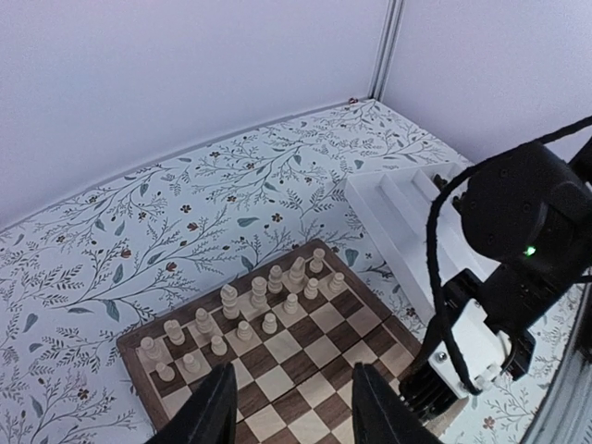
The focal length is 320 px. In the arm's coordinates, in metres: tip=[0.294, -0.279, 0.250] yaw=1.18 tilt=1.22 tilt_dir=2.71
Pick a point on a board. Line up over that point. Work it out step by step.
Board: pixel (292, 370)
Where the gripper would land: (268, 433)
Gap right in the image ≈ 0.023 m
Gap up in the image ≈ 0.067 m
Image right, in the arm's axes = (cos(yaw), sin(yaw)) = (cos(1.18), sin(1.18)) = (0.381, 0.925)
Image up, in the arm's axes = (-sin(yaw), cos(yaw)) = (-0.925, 0.381)
Move = gap right × image right + gap up × image up = 0.023 × (0.381, 0.925) + 0.067 × (-0.925, 0.381) = (-0.053, 0.047) m
Target = tip + move = (0.294, -0.279) + (-0.053, 0.047) = (0.241, -0.232) m
Distance to move = √((-0.053)² + 0.047²) = 0.071 m
Already lined up (within 0.02 m)? 0.071 ≥ 0.02, so no
